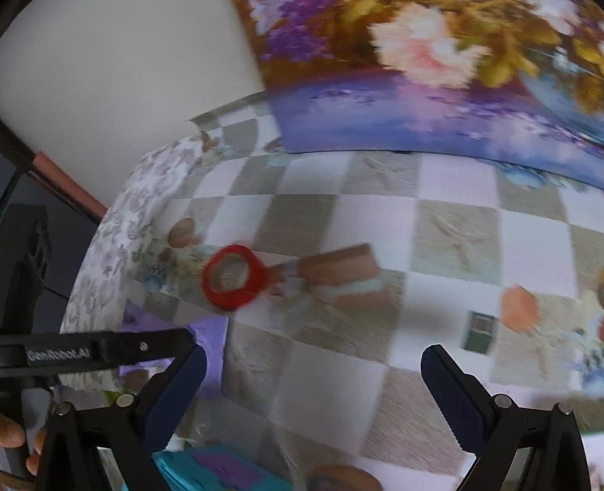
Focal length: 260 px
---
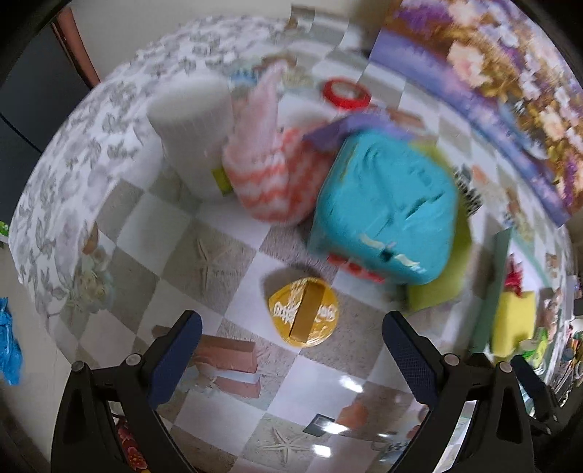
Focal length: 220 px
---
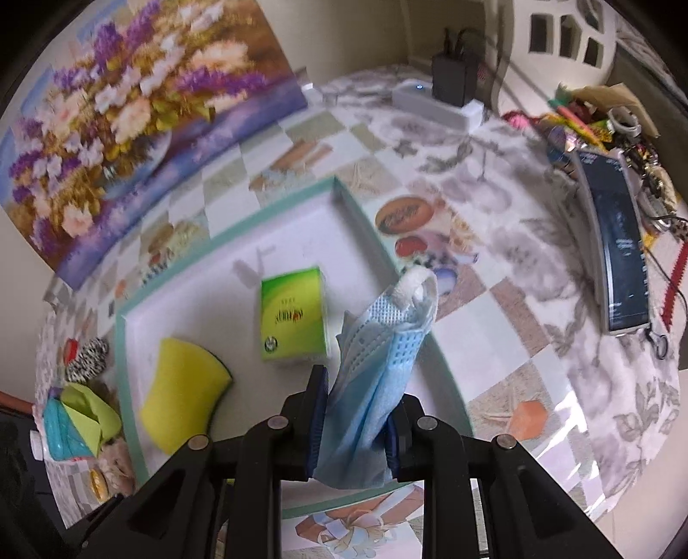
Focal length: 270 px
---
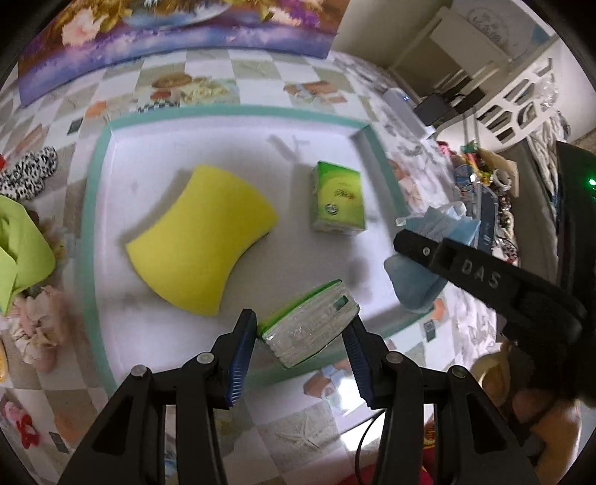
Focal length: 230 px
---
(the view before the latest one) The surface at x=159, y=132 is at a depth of 0.253 meters.
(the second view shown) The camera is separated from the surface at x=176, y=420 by 0.135 meters.
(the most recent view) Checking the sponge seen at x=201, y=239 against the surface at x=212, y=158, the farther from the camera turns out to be the surface at x=212, y=158.
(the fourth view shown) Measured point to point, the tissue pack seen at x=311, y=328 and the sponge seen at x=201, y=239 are 0.089 meters apart.
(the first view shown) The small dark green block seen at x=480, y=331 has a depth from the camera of 0.124 meters.
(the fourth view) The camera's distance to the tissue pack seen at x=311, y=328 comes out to 0.099 meters.
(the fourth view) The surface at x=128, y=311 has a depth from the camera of 0.132 meters.
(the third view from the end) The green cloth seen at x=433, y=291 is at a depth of 0.163 meters.
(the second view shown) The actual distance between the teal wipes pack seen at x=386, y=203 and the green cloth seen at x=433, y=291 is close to 0.118 meters.
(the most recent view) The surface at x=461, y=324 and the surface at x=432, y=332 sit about 0.079 meters from each other.
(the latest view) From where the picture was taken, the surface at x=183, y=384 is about 0.061 meters away.
